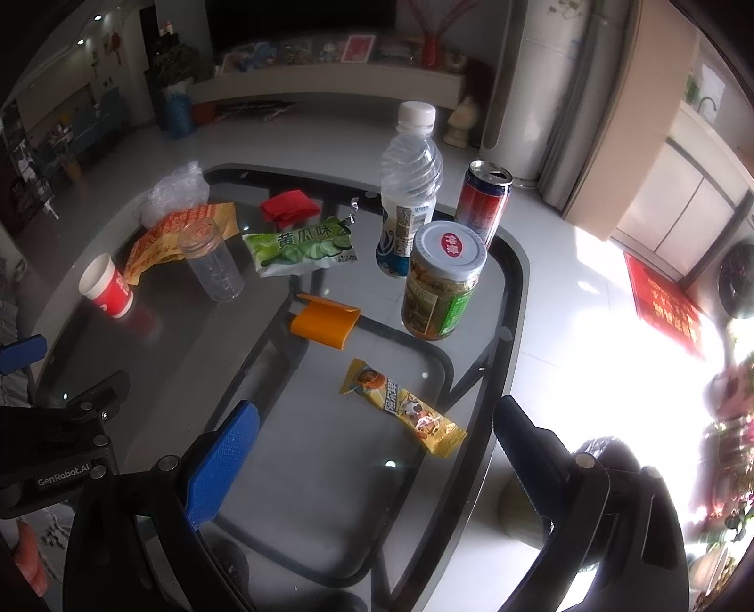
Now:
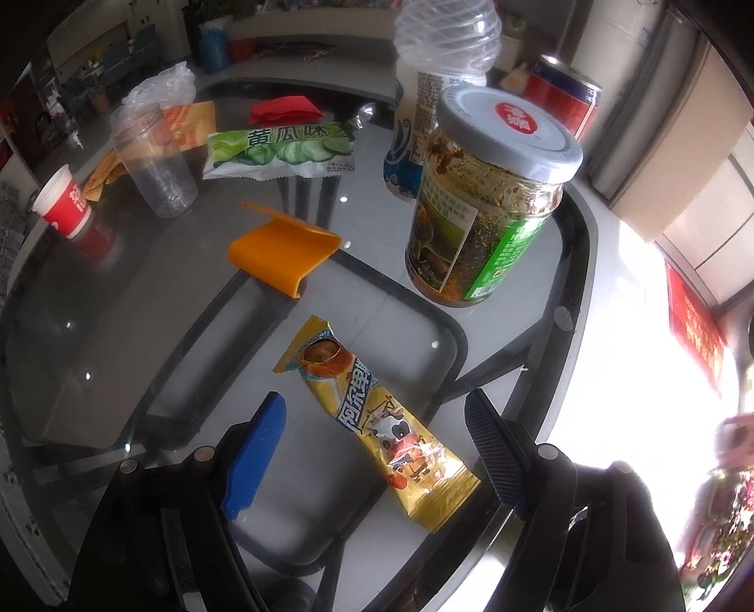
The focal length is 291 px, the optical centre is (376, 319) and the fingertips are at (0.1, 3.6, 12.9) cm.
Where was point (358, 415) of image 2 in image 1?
[395, 405]
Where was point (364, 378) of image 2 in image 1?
[393, 386]
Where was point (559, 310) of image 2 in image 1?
[501, 329]
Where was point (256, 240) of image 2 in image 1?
[307, 317]
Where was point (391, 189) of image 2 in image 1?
[383, 271]
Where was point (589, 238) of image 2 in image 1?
[522, 273]
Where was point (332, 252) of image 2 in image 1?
[356, 318]
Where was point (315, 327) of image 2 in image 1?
[358, 364]
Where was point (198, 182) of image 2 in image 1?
[243, 275]
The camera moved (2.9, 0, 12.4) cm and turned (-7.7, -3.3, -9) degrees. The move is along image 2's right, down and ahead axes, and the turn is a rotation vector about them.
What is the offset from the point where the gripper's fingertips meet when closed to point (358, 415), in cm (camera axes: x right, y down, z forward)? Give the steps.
Same point in image 1: (395, 405)
Lens distortion: small
Without the rotation = (395, 405) rotated by (7.7, 3.3, 9) degrees = (401, 367)
Parallax in y = 367 - 415 = -48 px
Pixels from centre = 367 - 319 = 48 px
Depth = (focal length * move down - pixels from centre * move ahead) / parallax = (291 * 0 - 48 * 12.4) / (-48) = (0 - 595.2) / (-48) = -595.2 / (-48) = 12.4 cm
Right of the camera: about -0.8 cm
Down from the camera: about 4.3 cm
From the fingertips = (right, down, depth) - fingertips = (-0.8, 4.3, 12.4) - (0.1, 3.6, 12.9) = (-0.9, 0.7, -0.5) cm
If I closed now, would that point be between the fingertips? yes
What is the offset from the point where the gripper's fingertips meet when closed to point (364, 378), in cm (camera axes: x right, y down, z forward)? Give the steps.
Same point in image 1: (393, 386)
Lens distortion: small
Without the rotation = (393, 386) rotated by (7.7, 3.3, 9) degrees = (402, 349)
Parallax in x = 402 - 364 = 38 px
Pixels from centre = 402 - 376 = 26 px
Depth = (focal length * move right - pixels from centre * move ahead) / parallax = (291 * 2.9 - 26 * 12.4) / 38 = (843.9 - 322.4) / 38 = 521.5 / 38 = 13.7 cm
Right of the camera = (x - centre x) * depth / focal length = (364 - 376) * 13.7 / 291 = -0.6 cm
Down from the camera = (y - centre y) * depth / focal length = (378 - 319) * 13.7 / 291 = 2.8 cm
From the fingertips = (right, down, depth) - fingertips = (-0.6, 2.8, 13.7) - (0.1, 3.6, 12.9) = (-0.7, -0.8, 0.8) cm
If I closed now, would that point be between the fingertips? maybe
